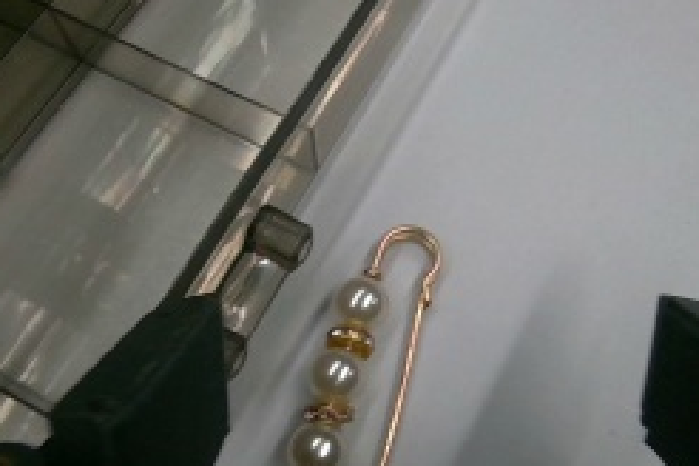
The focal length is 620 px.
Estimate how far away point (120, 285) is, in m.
0.14
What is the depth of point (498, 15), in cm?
16.1
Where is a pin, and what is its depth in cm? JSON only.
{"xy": [359, 299], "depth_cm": 12.9}
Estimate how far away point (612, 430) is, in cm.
12.8
